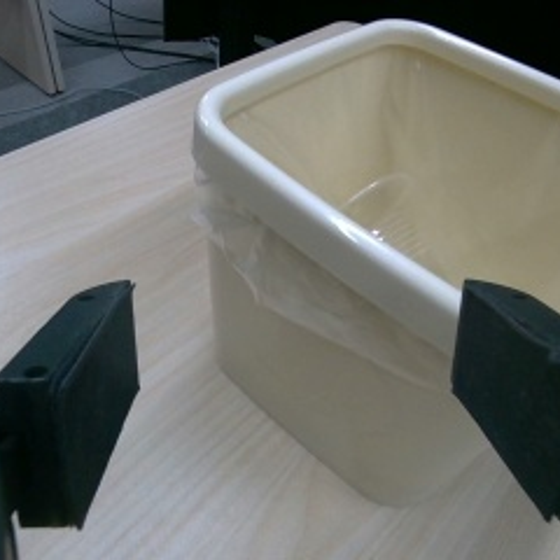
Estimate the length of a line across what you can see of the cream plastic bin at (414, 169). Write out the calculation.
Actual size ≈ 21.0 cm
Edges: (317, 454), (495, 53)
Size in the image = √((495 − 317)² + (454 − 53)²) = 439 px
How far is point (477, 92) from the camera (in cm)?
24.9
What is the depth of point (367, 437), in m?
0.210
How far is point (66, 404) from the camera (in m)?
0.069
